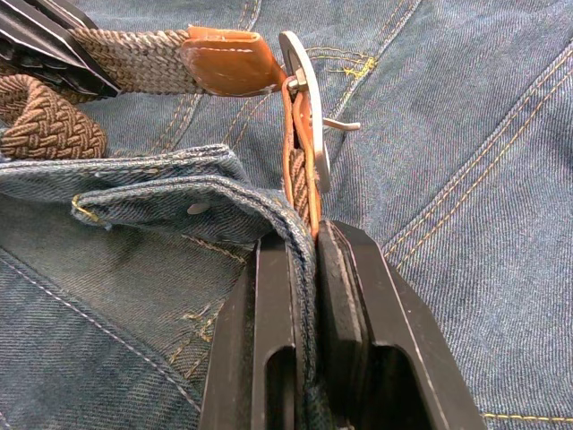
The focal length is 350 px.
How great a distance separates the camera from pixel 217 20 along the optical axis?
223mm

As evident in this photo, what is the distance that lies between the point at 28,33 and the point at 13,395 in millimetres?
133

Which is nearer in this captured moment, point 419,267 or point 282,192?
point 282,192

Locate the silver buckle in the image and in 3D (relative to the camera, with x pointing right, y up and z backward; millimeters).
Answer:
(315, 97), at (8, 32, -98)

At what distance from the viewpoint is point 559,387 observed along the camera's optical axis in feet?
0.347

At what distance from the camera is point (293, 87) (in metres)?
0.105

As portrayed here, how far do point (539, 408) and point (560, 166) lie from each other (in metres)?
0.095

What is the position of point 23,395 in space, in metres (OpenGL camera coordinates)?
(-0.081, -0.057, -0.107)

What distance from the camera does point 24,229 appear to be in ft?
0.458

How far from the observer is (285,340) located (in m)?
0.057

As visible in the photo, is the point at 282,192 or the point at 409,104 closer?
the point at 282,192

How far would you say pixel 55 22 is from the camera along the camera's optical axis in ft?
0.473

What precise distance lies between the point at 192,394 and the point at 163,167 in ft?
0.213

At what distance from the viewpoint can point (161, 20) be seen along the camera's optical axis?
9.01 inches

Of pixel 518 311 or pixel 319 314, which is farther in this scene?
pixel 518 311

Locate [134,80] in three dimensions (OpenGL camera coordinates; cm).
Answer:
(-6.6, 5.7, -15.1)

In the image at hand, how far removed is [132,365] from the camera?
106 mm
